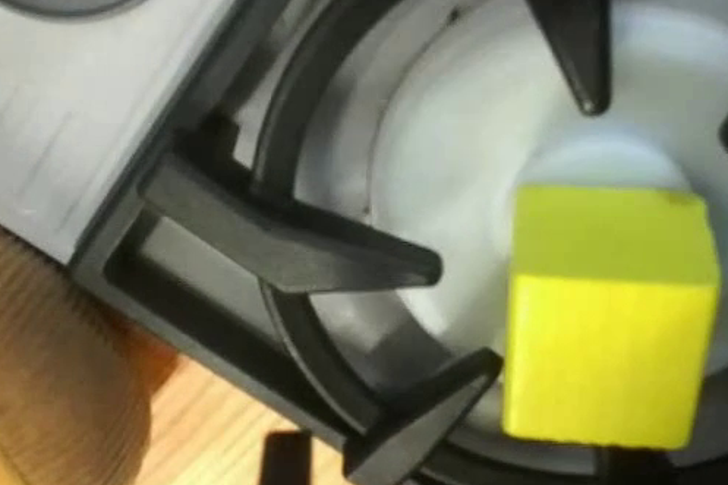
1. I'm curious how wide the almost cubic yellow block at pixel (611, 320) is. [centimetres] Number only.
2.8
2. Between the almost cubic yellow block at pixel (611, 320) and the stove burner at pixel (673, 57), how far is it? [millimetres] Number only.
39
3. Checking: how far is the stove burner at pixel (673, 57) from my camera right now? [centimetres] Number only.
15.3
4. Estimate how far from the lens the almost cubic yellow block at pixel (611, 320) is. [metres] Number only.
0.148
